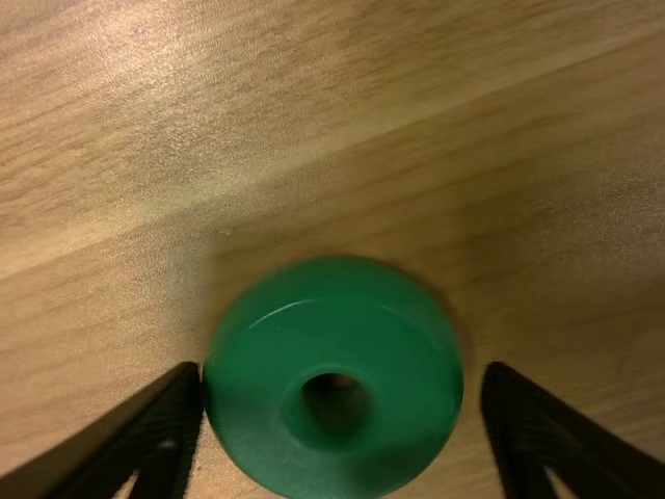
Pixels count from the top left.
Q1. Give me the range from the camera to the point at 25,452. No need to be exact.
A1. 11 cm

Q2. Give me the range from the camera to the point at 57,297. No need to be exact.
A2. 10 cm

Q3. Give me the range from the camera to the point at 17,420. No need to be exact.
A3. 11 cm

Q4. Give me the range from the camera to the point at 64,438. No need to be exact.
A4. 11 cm

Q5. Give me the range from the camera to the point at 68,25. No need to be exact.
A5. 8 cm

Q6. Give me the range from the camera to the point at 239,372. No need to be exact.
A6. 8 cm

